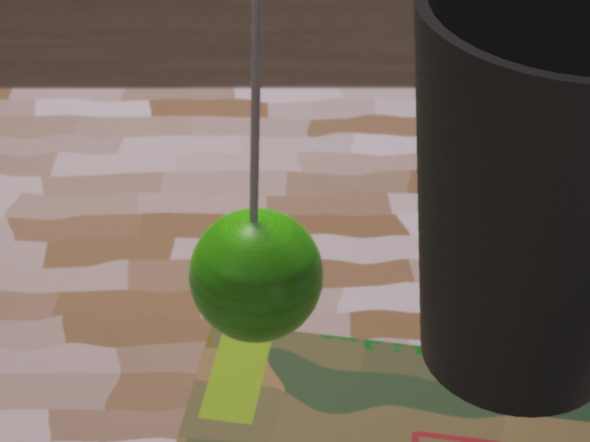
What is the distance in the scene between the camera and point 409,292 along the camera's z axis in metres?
0.54

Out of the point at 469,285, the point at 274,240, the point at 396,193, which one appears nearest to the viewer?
the point at 469,285

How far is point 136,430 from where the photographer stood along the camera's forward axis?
1.527 feet

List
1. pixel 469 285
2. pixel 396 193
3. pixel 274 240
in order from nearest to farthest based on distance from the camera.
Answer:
pixel 469 285 < pixel 274 240 < pixel 396 193

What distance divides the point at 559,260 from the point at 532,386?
4.2 cm

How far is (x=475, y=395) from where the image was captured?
0.982 ft

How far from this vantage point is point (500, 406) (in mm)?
298

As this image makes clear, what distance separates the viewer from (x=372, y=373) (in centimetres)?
49.5

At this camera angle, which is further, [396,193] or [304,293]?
[396,193]

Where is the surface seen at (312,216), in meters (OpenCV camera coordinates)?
(0.008, -0.002, 0.585)

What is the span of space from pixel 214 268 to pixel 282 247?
0.80 inches

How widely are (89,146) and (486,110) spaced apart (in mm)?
410

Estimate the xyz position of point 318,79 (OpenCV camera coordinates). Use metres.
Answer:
(0.043, -0.254, 2.165)

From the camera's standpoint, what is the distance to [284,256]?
0.34 meters

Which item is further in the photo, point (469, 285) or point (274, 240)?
point (274, 240)

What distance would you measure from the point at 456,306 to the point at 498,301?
13mm

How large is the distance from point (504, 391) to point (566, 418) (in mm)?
196

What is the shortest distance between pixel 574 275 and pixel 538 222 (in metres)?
0.02

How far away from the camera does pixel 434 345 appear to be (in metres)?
0.30

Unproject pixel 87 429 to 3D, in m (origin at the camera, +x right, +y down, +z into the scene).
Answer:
(-0.080, 0.080, 0.465)

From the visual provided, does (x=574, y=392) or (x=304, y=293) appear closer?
(x=574, y=392)

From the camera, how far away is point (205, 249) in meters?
0.35

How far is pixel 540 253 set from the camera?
26.3 cm
